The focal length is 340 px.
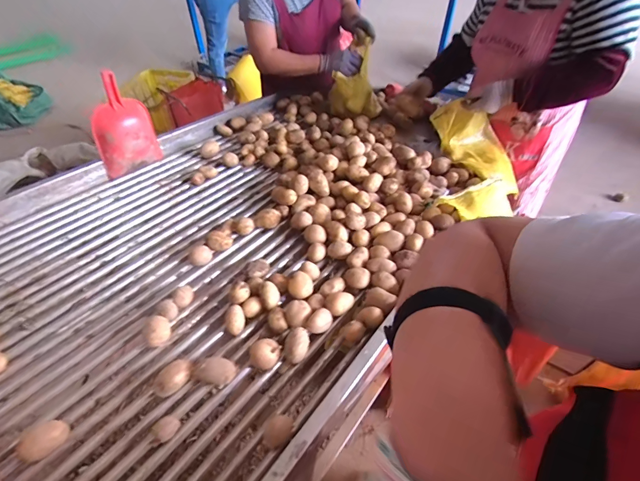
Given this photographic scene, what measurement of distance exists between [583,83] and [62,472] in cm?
138.8

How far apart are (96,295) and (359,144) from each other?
79.1cm

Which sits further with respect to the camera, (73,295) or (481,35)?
(481,35)

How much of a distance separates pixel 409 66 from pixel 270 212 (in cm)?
207.5

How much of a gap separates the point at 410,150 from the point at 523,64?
35.5 cm

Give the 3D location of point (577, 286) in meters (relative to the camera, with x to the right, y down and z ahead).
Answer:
(0.182, 0.032, 0.242)

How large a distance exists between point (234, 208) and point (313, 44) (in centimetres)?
70.2

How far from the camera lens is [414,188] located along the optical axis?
98.0 centimetres

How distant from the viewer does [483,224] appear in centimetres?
30.8

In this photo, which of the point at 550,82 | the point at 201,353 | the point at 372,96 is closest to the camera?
the point at 201,353

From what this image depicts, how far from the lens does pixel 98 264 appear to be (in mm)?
821

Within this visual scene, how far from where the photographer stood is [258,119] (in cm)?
125.8

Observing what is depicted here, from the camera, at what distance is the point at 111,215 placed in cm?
95.8

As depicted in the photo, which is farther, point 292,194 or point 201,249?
point 292,194

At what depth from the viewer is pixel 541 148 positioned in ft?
3.475

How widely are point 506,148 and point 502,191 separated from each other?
20.3 centimetres

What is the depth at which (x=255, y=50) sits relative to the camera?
125.1 cm

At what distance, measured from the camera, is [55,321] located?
0.709 m

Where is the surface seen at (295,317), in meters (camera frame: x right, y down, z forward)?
(-0.050, 0.157, 0.698)

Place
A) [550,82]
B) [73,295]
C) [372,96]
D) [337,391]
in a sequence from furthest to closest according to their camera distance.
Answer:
[372,96], [550,82], [73,295], [337,391]

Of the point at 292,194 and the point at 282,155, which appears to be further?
the point at 282,155

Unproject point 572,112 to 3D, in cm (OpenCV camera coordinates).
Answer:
(74.4, -37.5, 100.4)

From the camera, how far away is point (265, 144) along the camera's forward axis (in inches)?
46.12
